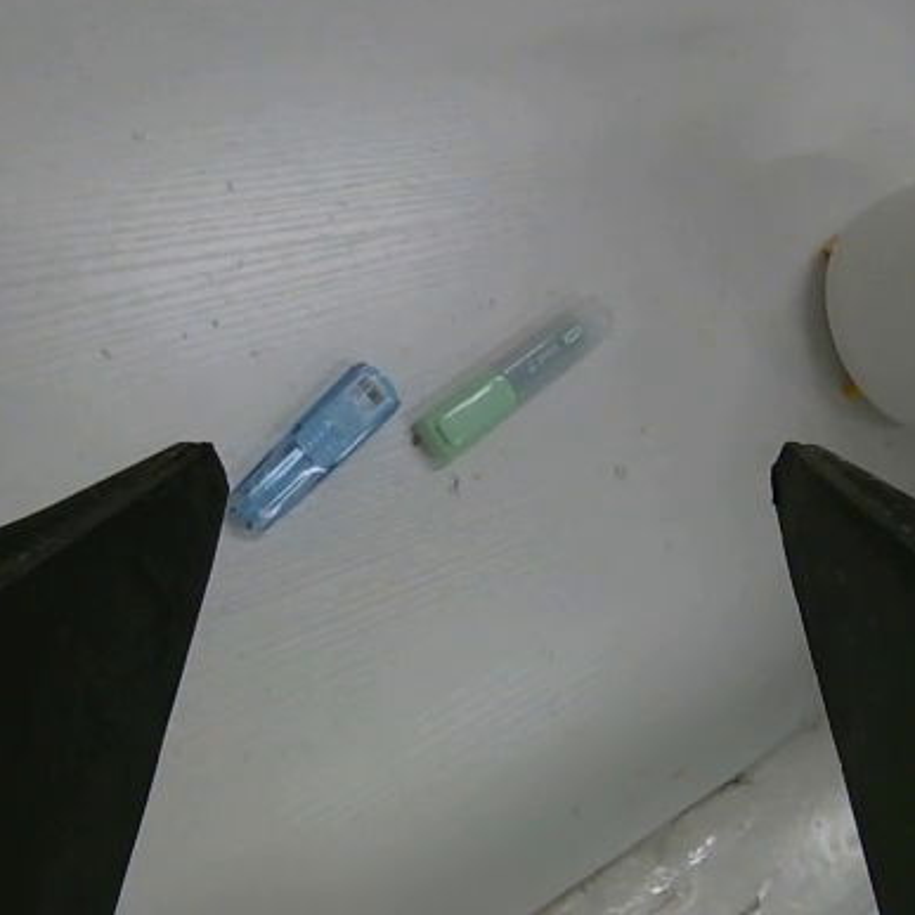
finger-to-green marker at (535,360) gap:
293 millimetres
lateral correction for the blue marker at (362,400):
left
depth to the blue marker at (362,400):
389 millimetres
